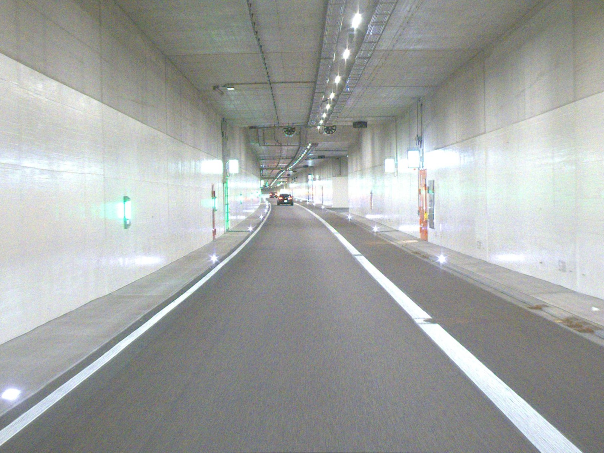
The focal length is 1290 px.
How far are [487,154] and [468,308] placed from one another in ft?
48.6

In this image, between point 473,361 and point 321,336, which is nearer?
point 473,361

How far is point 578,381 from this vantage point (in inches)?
419

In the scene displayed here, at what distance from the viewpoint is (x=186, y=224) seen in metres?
31.7

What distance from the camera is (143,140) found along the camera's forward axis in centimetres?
2392

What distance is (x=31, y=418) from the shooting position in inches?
354

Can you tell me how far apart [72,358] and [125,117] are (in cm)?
994

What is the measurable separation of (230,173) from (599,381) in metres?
40.5

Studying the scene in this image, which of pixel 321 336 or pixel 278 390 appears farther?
pixel 321 336

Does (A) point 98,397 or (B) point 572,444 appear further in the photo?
(A) point 98,397

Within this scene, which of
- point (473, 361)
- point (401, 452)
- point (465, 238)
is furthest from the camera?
point (465, 238)

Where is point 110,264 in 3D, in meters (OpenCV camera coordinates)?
(-2.91, 0.57, 19.70)

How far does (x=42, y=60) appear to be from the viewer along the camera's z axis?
15.1 m

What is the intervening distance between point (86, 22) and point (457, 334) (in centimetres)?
736

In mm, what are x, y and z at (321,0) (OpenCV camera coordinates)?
(343, -3950, 22716)

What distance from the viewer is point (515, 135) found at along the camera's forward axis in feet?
91.1

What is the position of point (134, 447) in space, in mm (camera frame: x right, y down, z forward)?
(-1019, 1340, 7923)

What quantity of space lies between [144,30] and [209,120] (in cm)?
1502

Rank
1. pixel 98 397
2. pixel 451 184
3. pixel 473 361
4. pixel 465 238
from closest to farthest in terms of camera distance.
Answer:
1. pixel 98 397
2. pixel 473 361
3. pixel 465 238
4. pixel 451 184

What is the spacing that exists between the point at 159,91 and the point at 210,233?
12.7 metres

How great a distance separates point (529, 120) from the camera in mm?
25779

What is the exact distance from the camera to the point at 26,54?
14.4m

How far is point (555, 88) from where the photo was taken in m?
23.0
